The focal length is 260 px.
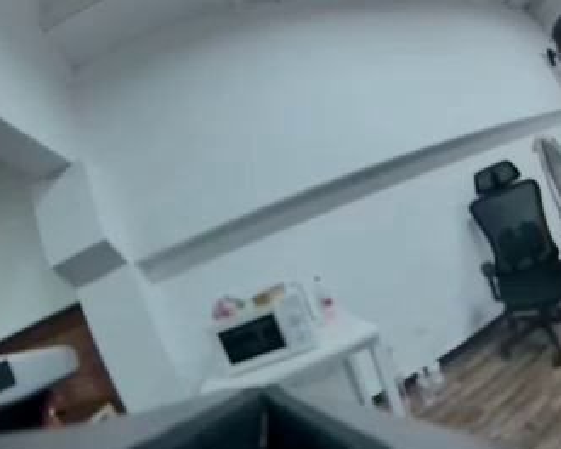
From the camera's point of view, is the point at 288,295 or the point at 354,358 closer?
the point at 288,295

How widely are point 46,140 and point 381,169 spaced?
203.3cm

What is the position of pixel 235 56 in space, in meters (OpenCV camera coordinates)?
(-0.295, -1.185, 1.655)

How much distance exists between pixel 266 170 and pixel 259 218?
0.295 metres

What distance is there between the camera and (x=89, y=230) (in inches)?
44.86

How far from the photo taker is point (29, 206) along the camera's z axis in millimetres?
1332

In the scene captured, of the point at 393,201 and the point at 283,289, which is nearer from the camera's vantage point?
the point at 283,289

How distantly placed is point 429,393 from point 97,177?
7.818 ft

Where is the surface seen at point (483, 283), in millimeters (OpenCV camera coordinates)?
(1560, 395, 1654)

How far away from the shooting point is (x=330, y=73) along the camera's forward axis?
1.693 m

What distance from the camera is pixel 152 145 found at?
1465mm

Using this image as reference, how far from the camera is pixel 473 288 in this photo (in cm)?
163.7

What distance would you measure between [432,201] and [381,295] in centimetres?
78.1

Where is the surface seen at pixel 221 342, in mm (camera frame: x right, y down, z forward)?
(-250, 505, 998)

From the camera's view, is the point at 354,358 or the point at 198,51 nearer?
the point at 354,358

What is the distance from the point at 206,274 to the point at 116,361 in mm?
754

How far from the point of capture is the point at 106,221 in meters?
1.218

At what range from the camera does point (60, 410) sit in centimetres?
115.2

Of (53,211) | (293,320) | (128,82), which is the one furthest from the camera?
(128,82)

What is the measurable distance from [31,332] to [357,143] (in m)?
2.653

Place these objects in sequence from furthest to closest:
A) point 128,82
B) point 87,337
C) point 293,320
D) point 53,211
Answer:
point 128,82
point 87,337
point 53,211
point 293,320

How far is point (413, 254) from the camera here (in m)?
1.637

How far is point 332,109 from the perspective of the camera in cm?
162.9
